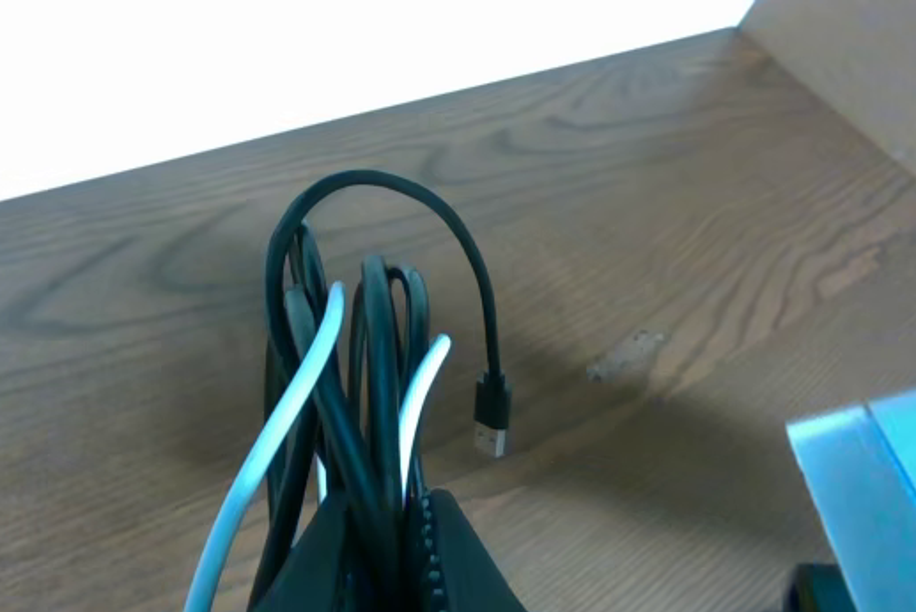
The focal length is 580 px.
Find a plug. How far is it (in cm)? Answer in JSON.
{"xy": [491, 389], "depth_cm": 40.3}
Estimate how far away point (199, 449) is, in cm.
35.0
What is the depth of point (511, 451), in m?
0.389
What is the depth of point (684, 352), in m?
0.460
